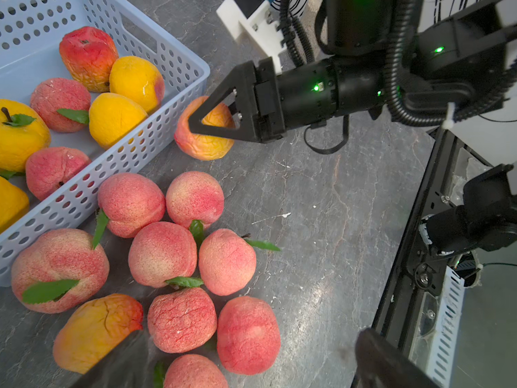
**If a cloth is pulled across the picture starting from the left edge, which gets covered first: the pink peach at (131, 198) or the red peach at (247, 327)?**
the pink peach

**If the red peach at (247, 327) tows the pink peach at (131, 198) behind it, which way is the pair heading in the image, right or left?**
right

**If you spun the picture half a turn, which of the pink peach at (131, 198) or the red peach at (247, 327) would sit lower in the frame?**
the pink peach

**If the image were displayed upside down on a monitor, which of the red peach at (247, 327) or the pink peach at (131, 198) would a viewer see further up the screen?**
the red peach

